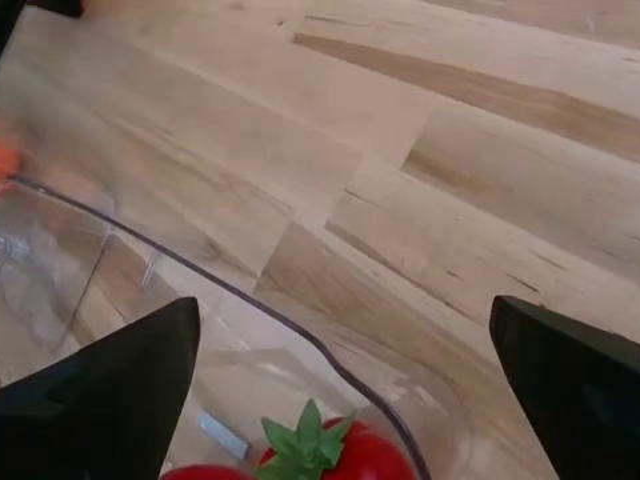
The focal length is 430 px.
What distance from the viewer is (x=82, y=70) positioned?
400 millimetres

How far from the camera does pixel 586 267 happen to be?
7.03 inches

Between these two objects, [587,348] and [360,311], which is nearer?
[587,348]

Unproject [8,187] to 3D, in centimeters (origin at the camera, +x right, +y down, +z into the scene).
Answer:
(-31.6, -5.3, 42.9)

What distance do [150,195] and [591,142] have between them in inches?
10.93

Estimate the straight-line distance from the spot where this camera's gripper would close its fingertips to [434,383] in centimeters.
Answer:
11.0

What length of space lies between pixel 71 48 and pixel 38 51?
6.6cm

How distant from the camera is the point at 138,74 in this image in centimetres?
35.5

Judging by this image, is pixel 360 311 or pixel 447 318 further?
pixel 360 311

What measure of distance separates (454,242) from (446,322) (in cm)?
3.8

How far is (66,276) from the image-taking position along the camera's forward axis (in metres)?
0.352

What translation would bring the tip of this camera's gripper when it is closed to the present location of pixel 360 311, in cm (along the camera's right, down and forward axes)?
(1.2, 1.8, 11.4)

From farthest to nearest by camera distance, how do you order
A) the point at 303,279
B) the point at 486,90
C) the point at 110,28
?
the point at 110,28 → the point at 303,279 → the point at 486,90

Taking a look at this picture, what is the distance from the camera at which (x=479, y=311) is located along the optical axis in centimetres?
19.6

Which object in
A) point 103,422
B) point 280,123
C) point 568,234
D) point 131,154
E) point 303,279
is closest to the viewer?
point 103,422

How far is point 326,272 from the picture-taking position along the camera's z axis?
0.236 m

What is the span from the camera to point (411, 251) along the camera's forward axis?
21.6cm

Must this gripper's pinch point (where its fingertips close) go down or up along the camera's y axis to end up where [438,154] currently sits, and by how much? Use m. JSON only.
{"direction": "up", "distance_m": 0.062}

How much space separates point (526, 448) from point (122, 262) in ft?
0.928

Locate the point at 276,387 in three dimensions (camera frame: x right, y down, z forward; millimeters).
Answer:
(-24, 81, 238)

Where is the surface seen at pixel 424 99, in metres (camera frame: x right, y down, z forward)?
(0.055, -0.073, 0.227)

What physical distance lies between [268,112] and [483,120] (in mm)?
133

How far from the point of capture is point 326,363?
226 millimetres

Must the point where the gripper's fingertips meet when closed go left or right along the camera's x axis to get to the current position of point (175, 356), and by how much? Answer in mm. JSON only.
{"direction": "left", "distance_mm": 39}

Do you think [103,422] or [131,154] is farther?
[131,154]

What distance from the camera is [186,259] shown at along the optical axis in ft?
0.950

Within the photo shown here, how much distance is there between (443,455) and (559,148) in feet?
0.475
